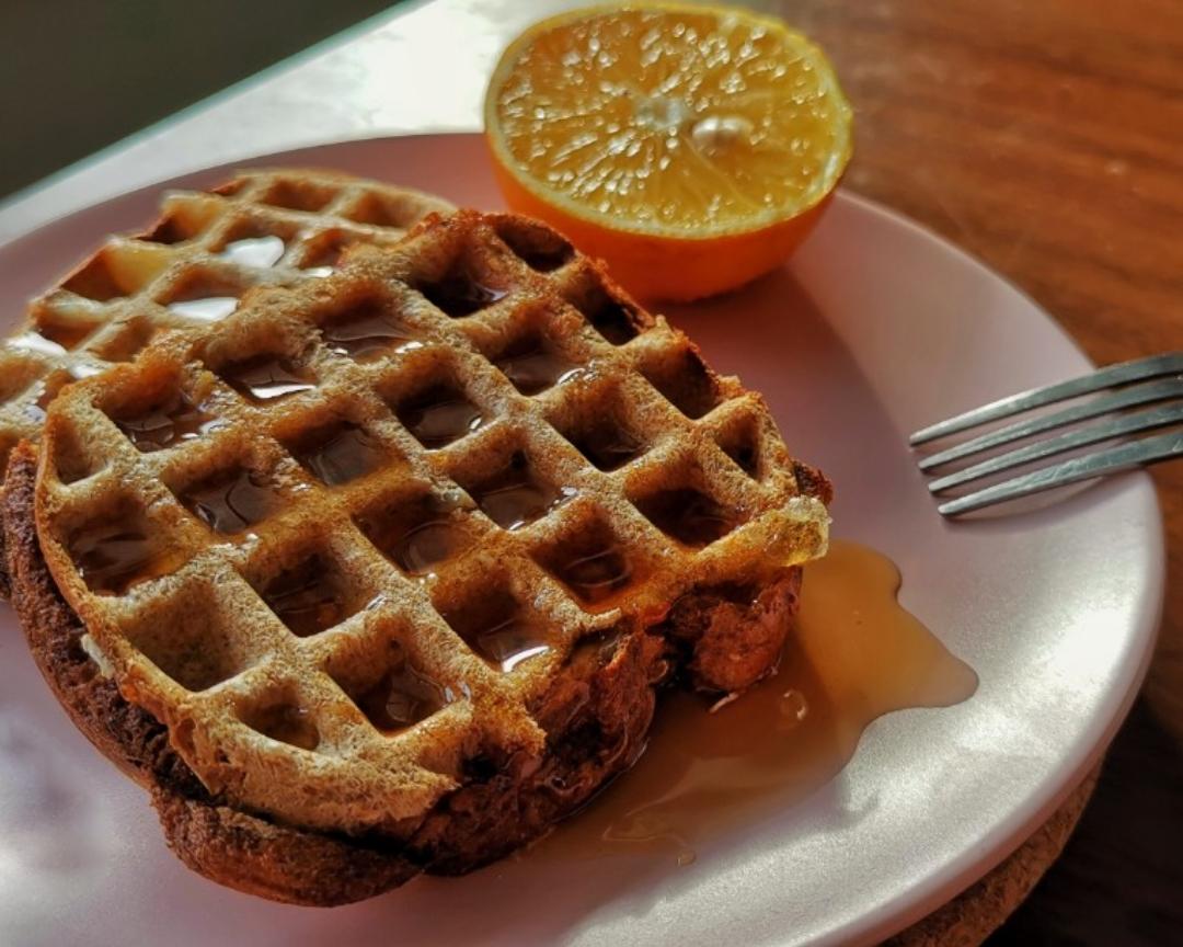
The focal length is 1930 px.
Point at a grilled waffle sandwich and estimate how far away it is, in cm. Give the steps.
Pixel: (401, 554)
Edge pixels: (34, 654), (785, 454)
Apparent span = √((785 - 34)² + (654 - 454)²) = 777 px
True span ≈ 11.5 cm
Depth = focal length × true span / apparent span = 1930 × 11.5 / 777 = 28.6 cm
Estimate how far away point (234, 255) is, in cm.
33.9
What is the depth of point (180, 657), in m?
0.272
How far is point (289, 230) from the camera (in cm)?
34.4
